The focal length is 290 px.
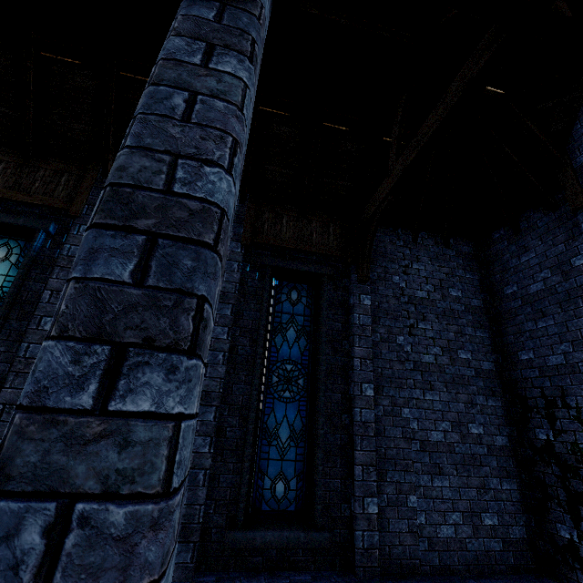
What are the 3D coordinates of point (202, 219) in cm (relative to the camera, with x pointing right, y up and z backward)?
(-35, 28, -116)

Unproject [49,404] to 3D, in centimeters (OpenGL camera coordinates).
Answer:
(-69, -32, -83)

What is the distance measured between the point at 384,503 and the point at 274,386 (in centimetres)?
285

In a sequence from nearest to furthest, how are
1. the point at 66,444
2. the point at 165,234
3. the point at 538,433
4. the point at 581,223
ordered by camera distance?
the point at 66,444, the point at 165,234, the point at 581,223, the point at 538,433

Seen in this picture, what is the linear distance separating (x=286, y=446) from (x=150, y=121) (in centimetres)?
580

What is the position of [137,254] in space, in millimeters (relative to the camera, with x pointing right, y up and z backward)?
(-553, 132, -1044)

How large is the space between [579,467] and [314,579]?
4.92m

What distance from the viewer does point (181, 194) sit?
117 centimetres

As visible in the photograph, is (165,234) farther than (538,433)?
No

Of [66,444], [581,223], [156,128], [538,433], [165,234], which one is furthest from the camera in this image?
[538,433]

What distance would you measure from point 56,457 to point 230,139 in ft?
4.39

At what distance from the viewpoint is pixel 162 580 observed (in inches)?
32.4

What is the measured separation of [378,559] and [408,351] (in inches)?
146

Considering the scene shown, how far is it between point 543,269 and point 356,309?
13.2 ft

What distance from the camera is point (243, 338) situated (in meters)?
6.02

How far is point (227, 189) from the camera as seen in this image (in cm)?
129

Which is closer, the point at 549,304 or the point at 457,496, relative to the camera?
the point at 457,496

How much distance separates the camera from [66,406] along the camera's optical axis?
839mm

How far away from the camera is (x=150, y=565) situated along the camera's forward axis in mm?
775

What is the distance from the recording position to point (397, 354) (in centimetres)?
637

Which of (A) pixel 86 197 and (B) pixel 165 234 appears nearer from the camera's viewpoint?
(B) pixel 165 234

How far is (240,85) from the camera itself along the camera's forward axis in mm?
1508

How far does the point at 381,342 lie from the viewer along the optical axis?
6391mm
